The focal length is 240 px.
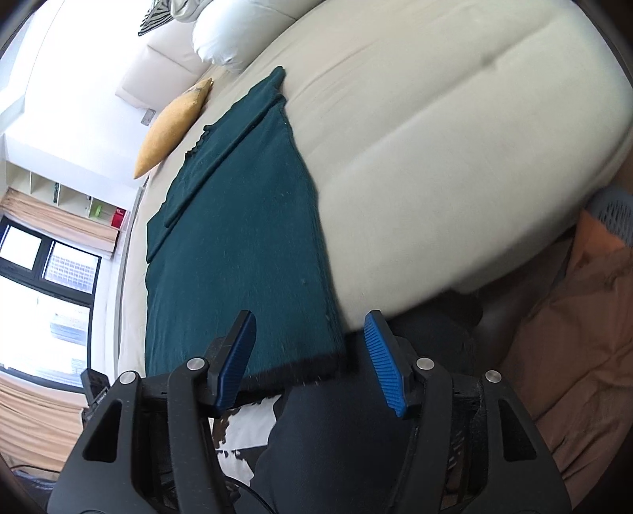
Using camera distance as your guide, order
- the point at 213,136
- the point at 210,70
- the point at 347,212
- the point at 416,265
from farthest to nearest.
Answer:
the point at 210,70, the point at 213,136, the point at 347,212, the point at 416,265

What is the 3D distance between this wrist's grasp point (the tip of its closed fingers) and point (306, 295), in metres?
0.046

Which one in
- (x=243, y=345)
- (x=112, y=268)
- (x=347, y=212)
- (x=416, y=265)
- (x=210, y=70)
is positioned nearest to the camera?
(x=243, y=345)

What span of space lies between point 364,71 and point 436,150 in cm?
16.0

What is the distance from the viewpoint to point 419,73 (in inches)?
6.77

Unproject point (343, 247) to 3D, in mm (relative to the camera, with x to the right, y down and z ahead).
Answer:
(24, -4, 171)

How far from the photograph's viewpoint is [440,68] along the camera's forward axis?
156 millimetres

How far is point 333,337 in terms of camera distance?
0.487ft

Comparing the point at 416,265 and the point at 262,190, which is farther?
the point at 262,190

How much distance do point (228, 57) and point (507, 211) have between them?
0.709 meters

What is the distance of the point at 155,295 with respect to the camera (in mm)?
407

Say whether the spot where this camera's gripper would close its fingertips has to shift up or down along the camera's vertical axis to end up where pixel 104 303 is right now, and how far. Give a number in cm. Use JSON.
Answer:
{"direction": "down", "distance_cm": 52.3}

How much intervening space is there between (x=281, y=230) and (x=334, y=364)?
0.124 meters

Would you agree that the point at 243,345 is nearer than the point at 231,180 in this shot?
Yes

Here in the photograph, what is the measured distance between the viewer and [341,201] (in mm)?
185

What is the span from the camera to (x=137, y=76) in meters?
1.217

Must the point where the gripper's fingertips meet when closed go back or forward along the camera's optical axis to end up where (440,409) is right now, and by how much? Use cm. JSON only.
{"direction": "back", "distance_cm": 8.2}

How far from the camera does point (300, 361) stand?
6.25 inches

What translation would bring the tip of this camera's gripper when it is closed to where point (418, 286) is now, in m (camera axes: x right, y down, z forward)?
(0.062, -0.017, 0.001)

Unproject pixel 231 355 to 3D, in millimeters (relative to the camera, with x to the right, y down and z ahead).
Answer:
(-28, 37, 79)

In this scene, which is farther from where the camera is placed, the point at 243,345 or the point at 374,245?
the point at 374,245

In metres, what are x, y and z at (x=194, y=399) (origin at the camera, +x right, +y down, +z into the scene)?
(-0.033, 0.042, 0.055)

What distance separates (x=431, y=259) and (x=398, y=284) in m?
0.025

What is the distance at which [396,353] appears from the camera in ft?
0.241

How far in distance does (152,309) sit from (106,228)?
9.058 feet

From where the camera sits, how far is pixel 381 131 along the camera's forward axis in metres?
0.181

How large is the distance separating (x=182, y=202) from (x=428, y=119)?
1.380 ft
